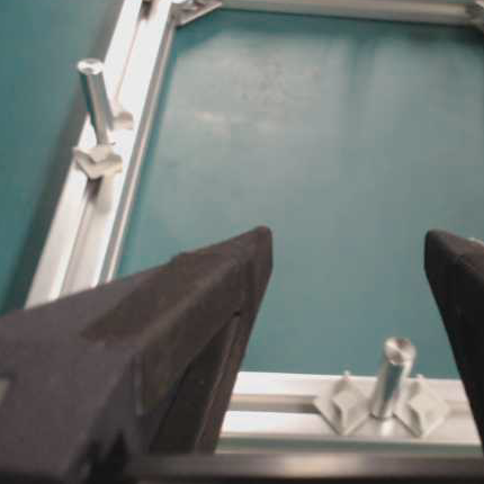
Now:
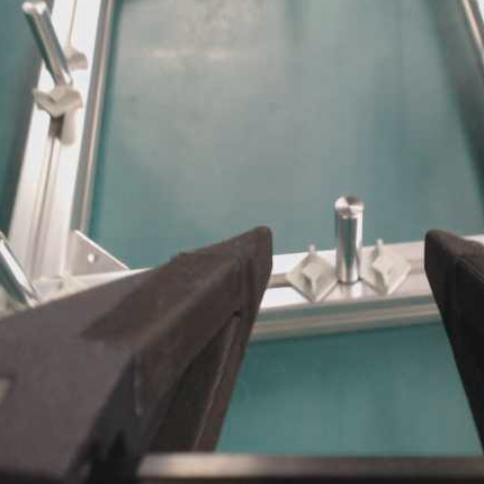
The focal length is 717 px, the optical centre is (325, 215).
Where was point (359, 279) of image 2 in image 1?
[393, 416]
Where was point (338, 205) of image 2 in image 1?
[387, 346]
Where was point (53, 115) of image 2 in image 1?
[90, 176]
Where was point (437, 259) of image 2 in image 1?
on the gripper
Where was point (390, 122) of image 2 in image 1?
[439, 229]
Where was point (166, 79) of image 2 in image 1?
[211, 146]
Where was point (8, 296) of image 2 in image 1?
hidden
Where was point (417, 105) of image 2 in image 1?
[469, 214]
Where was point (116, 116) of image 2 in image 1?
[154, 180]
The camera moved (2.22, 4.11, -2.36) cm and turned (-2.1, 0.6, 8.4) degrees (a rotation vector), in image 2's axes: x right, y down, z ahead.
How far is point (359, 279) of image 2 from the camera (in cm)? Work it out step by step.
Match in image 1: (393, 416)
Lens distortion: small
With the camera's turn undone = (393, 416) rotated by (2.1, -0.6, -8.4) degrees = (411, 376)
Parallax in y = 376 - 279 = 97 px
Pixels from centre = 376 - 215 = 161 px
Depth = (focal length · move down - pixels from centre · move ahead) / parallax = (717 · 4.11 - 161 · (-2.36)) / 97 = (2946.87 - (-379.96)) / 97 = 3326.83 / 97 = 34.3 cm
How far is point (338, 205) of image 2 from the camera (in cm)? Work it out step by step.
Match in image 1: (387, 346)
Lens distortion: small
With the camera's turn undone = (387, 346) rotated by (2.1, -0.6, -8.4) degrees = (396, 309)
Parallax in y = 309 - 205 = 104 px
Pixels from centre = 309 - 215 = 94 px
Depth = (focal length · move down - pixels from centre · move ahead) / parallax = (717 · 4.11 - 94 · (-2.36)) / 104 = (2946.87 - (-221.84)) / 104 = 3168.71 / 104 = 30.5 cm
